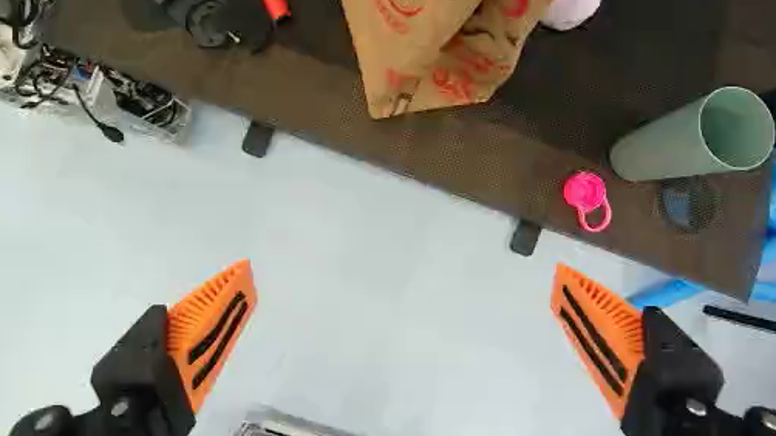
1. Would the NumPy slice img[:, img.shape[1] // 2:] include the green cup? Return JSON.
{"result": "yes"}
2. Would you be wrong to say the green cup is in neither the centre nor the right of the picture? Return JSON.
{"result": "yes"}
